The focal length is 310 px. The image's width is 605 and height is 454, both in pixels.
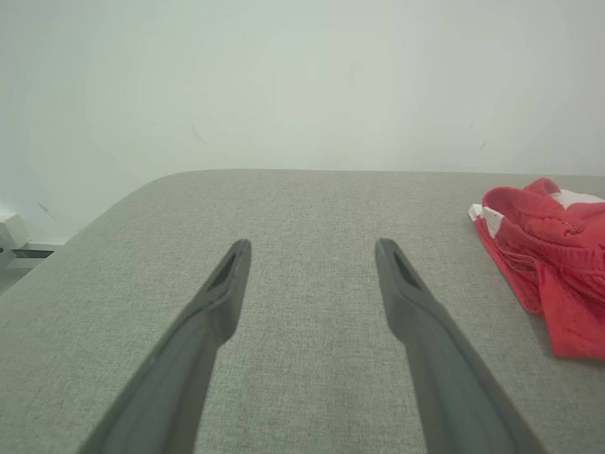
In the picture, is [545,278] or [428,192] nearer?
[545,278]

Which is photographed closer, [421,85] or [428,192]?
[428,192]

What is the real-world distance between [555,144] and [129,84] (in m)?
0.886

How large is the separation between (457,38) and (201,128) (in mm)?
527

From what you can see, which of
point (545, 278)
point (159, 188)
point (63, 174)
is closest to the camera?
point (545, 278)

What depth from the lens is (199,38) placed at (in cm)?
59.5

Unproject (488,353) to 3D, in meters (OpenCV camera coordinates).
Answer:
(0.127, 0.086, 0.200)

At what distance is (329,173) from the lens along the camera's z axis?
0.484 metres

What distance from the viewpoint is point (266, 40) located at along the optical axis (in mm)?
586

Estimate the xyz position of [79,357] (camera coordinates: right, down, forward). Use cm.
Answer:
(-16.5, 9.6, 22.0)

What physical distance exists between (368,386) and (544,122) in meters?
0.671

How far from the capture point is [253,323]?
232 millimetres

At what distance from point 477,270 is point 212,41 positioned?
23.96 inches

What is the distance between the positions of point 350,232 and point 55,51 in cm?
73.5

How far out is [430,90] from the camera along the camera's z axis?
1.947 feet

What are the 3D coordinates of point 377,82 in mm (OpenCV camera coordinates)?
(145, -280, 598)

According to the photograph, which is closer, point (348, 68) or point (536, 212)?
point (536, 212)

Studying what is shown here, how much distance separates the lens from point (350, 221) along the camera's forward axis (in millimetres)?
337

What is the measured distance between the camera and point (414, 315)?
77mm

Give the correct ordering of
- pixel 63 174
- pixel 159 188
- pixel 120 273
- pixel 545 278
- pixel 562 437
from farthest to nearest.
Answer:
pixel 63 174, pixel 159 188, pixel 120 273, pixel 545 278, pixel 562 437

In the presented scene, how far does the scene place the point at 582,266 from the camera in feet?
0.662

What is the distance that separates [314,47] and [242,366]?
57.7 cm

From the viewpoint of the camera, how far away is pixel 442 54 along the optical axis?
0.564 meters
